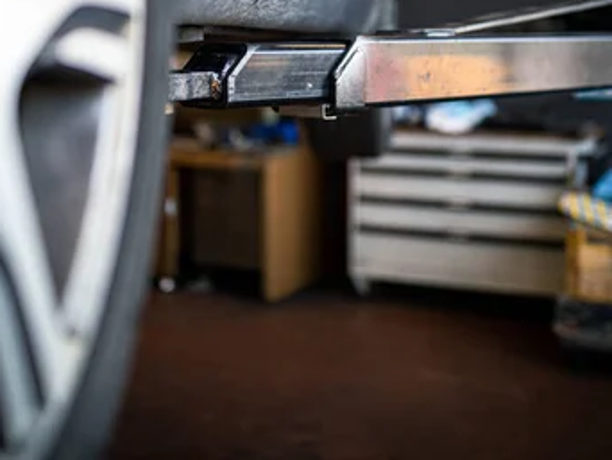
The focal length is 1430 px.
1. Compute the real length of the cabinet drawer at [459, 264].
0.72 metres
